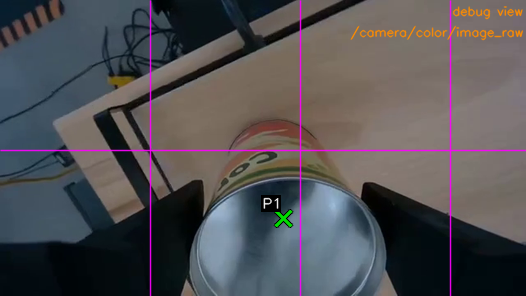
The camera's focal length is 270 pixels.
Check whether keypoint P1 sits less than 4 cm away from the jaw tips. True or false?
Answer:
True.
